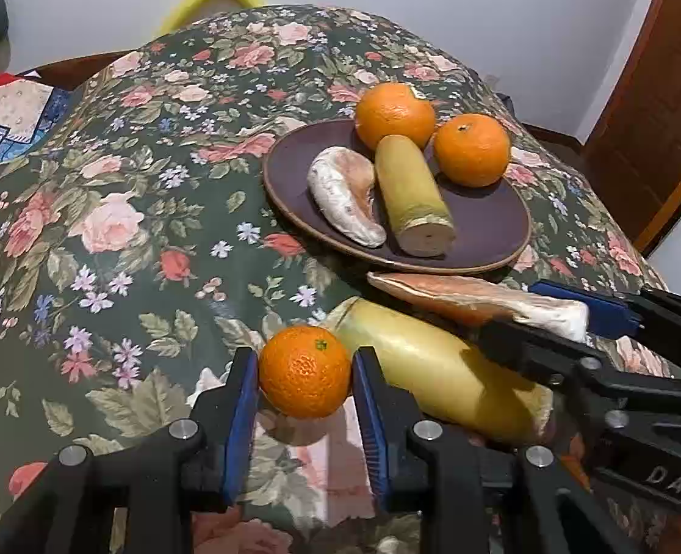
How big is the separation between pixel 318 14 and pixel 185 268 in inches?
20.48

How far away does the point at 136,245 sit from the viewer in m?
0.178

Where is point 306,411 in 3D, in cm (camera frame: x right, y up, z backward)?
(-1.0, -4.3, -11.4)

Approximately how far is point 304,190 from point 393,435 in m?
0.180

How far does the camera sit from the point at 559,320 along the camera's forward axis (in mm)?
128

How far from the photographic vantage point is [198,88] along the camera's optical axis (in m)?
0.383

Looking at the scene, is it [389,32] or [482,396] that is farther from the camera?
[389,32]

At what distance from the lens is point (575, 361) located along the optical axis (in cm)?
10.4

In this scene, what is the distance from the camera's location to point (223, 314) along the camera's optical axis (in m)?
0.171

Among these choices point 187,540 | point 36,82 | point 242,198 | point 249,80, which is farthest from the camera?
point 36,82

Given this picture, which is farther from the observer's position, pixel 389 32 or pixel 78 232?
pixel 389 32

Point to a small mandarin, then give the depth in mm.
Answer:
(304, 371), 112 mm

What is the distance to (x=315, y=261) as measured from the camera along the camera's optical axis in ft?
0.677

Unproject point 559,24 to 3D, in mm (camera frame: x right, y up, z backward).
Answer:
(1138, 1232, -1319)

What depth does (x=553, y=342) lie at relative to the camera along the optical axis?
112 millimetres

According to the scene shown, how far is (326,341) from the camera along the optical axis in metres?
0.121

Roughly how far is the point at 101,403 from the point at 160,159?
0.187 meters

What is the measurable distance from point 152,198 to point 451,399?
196mm

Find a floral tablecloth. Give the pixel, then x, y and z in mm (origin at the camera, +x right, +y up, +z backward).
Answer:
(75, 261), at (-135, 7, -158)
